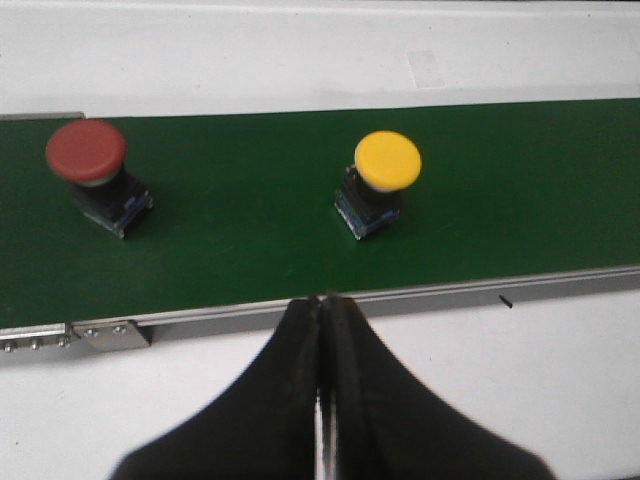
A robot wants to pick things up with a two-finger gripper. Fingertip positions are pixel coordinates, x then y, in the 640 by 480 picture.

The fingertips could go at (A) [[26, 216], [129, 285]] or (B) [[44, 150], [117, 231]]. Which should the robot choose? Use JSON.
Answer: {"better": "B", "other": "misses"}

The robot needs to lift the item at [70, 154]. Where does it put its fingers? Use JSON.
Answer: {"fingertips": [[46, 200], [152, 154]]}

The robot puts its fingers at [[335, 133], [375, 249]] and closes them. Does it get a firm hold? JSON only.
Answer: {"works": true}

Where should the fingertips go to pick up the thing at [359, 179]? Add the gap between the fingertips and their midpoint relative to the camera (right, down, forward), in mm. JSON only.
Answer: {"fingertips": [[331, 164], [422, 204]], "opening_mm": 59, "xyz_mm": [34, -20, 294]}

